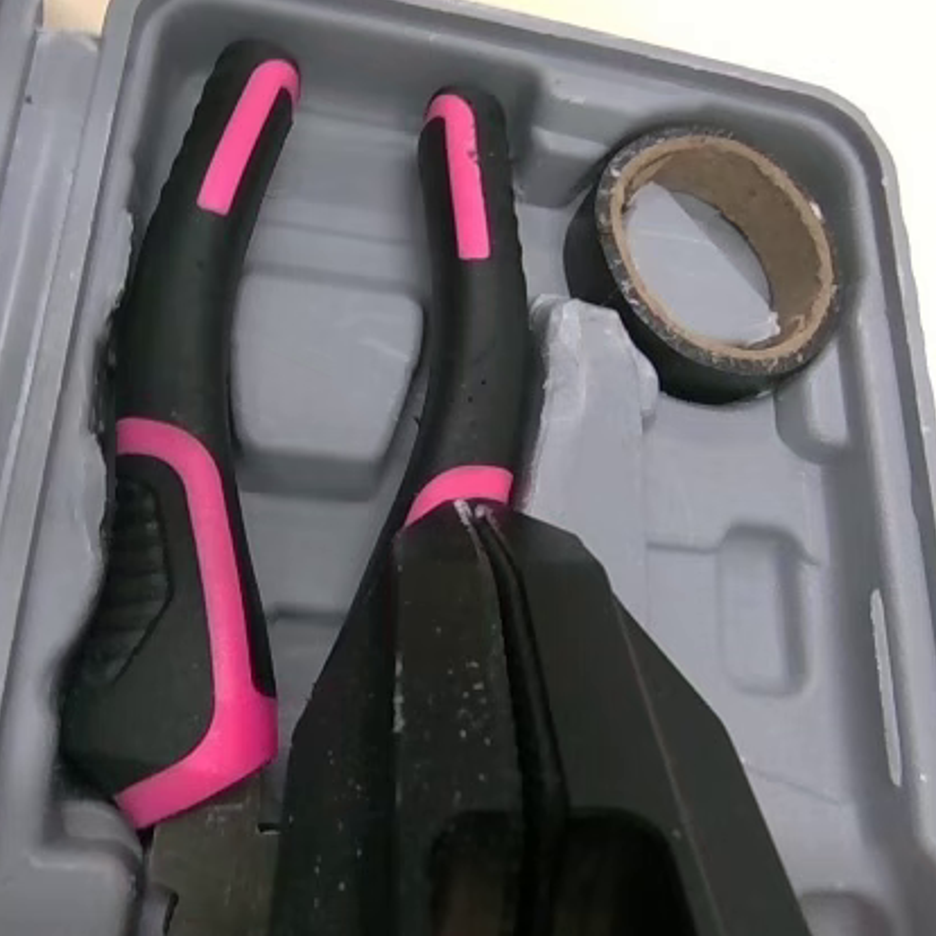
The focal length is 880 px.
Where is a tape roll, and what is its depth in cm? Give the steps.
Location: (704, 163)
Edge pixels: (609, 158), (805, 365)
Size in pixels = sqrt((805 - 609)^2 + (365 - 158)^2) = 285 px
Physical size: about 4.2 cm
Distance from the camera = focal length * physical size / size in pixels = 880 * 4.2 / 285 = 13.0 cm
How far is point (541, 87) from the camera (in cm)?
12.9
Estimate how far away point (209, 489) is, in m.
0.099
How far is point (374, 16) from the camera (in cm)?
12.3
